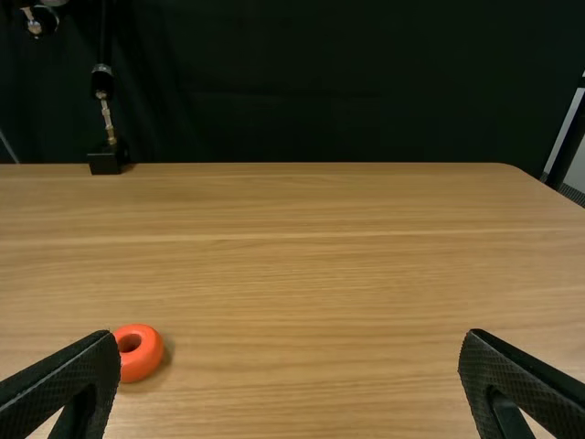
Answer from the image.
<question>which of the spot at pixel (227, 350) and the dark curtain at (320, 82) does the camera see from farther away</question>
<answer>dark curtain at (320, 82)</answer>
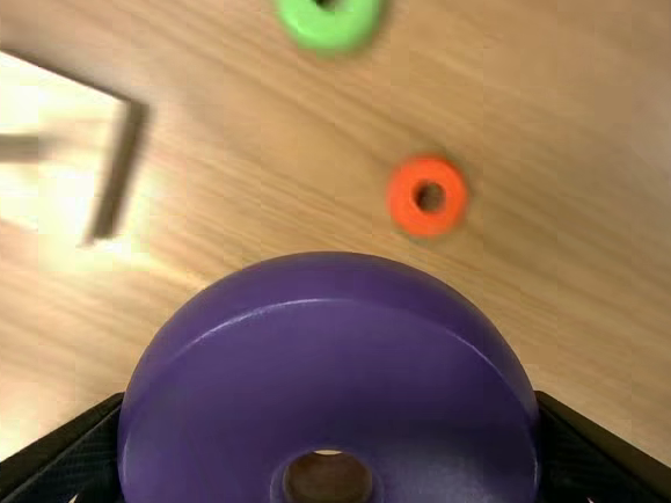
<question>which of the spot at pixel (281, 12) and the spot at pixel (210, 480) does the camera see from farther away</question>
<answer>spot at pixel (281, 12)</answer>
